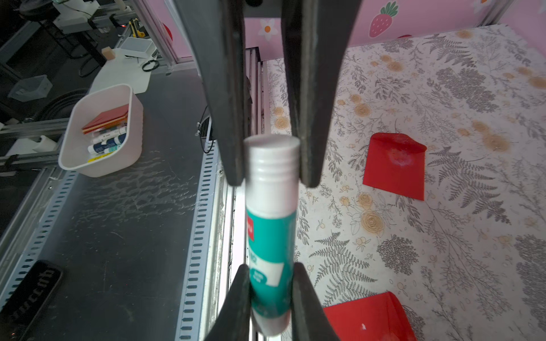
**Would a sleeve tailored to the teal label near column 273, row 299 be too loose on the red paper envelope near column 395, row 161?
A) yes
B) no**
B

**A tool is carried from the red paper envelope near column 395, row 161 straight over to the glue stick near column 272, row 152. Does it head left or right in the picture?
A) left
B) right**
A

**If the arm carries something sideways from the red paper envelope near column 395, row 161 to the teal label near column 273, row 299, which direction does it move across the picture, right or left?
A) right
B) left**
B

**Along a one-metre shelf, which could you line up more of, end to end: the teal label near column 273, row 299 or the red paper envelope near column 395, row 161?
A) the teal label
B) the red paper envelope**
A

**Rebuilding this photo as paper cutout layers, should the teal label near column 273, row 299 be placed behind the red paper envelope near column 395, row 161?
A) yes
B) no**
B

